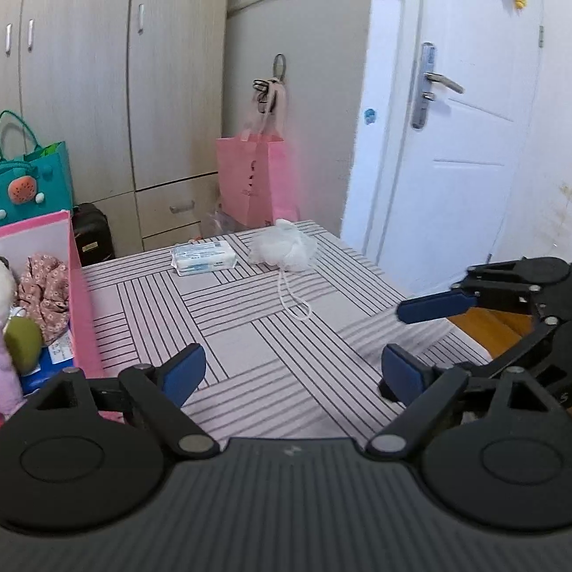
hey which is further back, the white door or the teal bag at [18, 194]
The white door.
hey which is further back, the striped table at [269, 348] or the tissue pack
The tissue pack.
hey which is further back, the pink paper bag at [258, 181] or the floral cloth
The pink paper bag.
